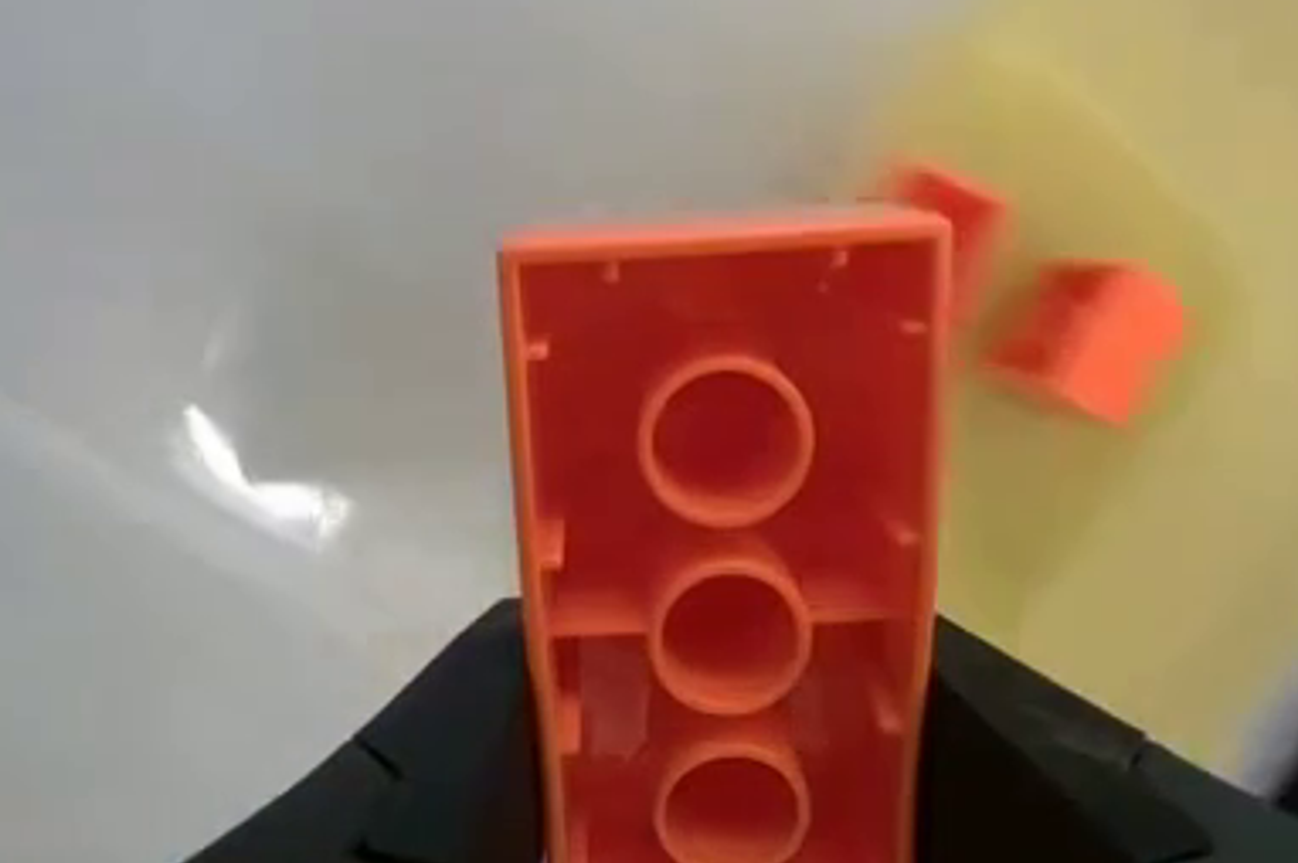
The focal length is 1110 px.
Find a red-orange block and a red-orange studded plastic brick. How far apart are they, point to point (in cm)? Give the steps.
Red-orange block: pixel (1089, 344), depth ≈ 23.0 cm
Red-orange studded plastic brick: pixel (718, 344), depth ≈ 7.7 cm
Offset across the image ≈ 9.1 cm
Depth offset = 23.0 - 7.7 = 15.3 cm
Straight-line distance = √(offset across the image² + depth offset²) = √(9.1² + 15.3²) = 17.8 cm
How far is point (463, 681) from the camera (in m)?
0.09
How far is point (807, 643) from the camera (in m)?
0.08
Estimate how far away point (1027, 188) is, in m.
0.26
